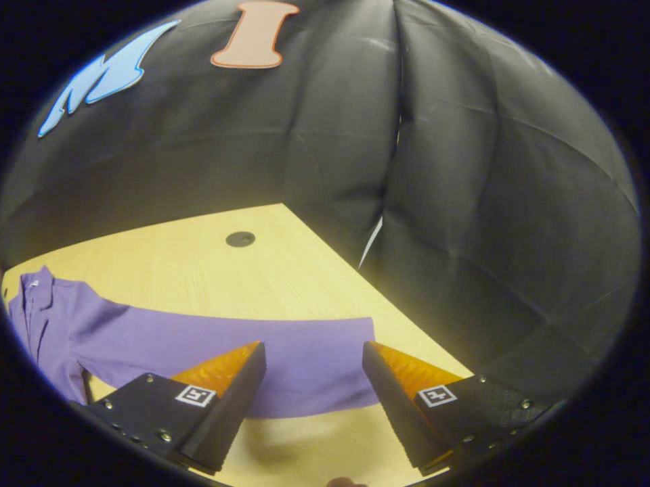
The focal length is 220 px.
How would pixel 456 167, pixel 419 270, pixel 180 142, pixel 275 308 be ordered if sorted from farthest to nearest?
1. pixel 419 270
2. pixel 456 167
3. pixel 180 142
4. pixel 275 308

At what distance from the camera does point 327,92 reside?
0.393m

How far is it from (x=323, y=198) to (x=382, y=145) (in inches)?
9.32

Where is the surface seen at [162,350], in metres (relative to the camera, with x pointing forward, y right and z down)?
(0.139, -0.157, 0.117)

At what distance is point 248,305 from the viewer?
23.3 cm

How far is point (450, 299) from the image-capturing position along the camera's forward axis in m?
0.468

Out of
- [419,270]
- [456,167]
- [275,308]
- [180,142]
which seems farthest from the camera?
[419,270]

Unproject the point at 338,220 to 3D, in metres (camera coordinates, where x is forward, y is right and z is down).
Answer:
(0.629, 0.041, -0.078)

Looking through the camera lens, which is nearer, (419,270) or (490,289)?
(490,289)

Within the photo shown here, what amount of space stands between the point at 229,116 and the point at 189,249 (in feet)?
1.074

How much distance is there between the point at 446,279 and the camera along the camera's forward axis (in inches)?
18.67

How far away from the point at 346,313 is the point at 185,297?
20.0 centimetres

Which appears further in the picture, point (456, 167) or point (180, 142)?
point (456, 167)

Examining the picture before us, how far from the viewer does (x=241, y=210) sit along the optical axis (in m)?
0.485

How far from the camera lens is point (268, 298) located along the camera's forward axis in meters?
0.248

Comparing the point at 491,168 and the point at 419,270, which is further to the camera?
the point at 419,270

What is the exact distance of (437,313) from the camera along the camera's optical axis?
0.495 meters

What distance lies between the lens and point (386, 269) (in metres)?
0.619

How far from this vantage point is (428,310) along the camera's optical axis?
516 mm

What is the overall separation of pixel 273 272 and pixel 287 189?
12.34 inches

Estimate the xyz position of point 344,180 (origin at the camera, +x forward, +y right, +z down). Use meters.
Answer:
(0.557, 0.054, -0.193)

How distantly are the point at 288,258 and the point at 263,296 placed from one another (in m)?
0.096

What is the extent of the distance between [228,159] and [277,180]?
0.138 meters
